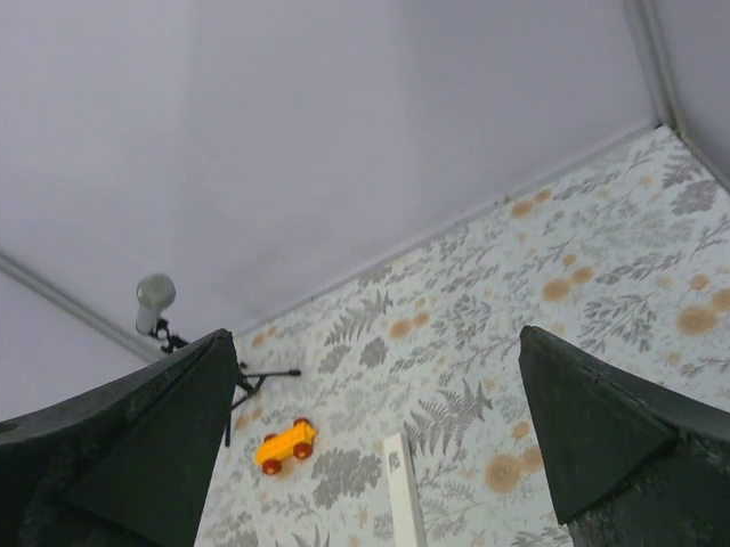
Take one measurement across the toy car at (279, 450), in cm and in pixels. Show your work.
Physical size ~ 10.7 cm
Opposite edges: (257, 463), (315, 431)
Size in pixels = sqrt((315 - 257)**2 + (463 - 431)**2) = 66 px
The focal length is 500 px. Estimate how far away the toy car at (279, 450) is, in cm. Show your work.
Depth = focal length * physical size / size in pixels = 500 * 10.7 / 66 = 81.1 cm
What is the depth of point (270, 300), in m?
1.094
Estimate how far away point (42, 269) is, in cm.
102.7
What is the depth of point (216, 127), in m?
0.817
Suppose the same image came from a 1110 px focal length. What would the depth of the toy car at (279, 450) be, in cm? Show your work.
Depth = focal length * physical size / size in pixels = 1110 * 10.7 / 66 = 180.0 cm
